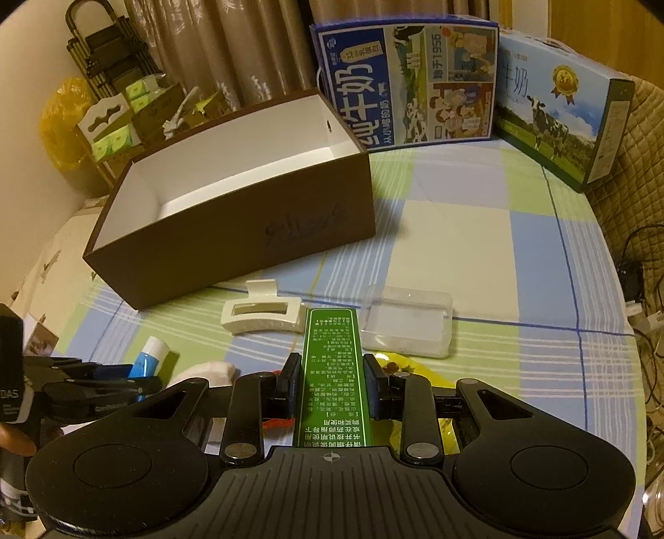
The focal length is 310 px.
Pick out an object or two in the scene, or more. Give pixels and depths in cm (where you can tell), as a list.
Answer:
- quilted chair (643, 165)
- clear plastic case (404, 326)
- green carton (330, 373): 12.4 cm

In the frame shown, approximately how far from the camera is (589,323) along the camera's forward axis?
247 millimetres

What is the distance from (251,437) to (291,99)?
49.1cm

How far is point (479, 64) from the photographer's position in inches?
13.56

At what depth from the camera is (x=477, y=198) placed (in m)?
0.380

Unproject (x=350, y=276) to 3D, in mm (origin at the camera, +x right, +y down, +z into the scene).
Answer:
(21, -11, 340)

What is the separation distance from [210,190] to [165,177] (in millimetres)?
87

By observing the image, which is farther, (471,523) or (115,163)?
(115,163)

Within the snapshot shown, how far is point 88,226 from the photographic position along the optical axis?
1.118m

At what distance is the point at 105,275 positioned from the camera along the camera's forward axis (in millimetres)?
301

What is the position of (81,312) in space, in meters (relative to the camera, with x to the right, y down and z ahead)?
(-0.414, 0.043, 0.390)

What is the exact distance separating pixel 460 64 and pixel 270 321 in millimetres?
448

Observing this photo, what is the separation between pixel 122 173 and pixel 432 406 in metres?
0.521

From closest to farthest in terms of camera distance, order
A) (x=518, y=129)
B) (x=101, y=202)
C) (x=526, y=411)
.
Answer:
(x=526, y=411), (x=518, y=129), (x=101, y=202)

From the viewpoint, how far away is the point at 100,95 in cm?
108.4

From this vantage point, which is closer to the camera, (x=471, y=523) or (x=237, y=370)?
(x=471, y=523)

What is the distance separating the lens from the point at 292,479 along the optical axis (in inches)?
1.95

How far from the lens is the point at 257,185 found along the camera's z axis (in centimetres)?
27.4
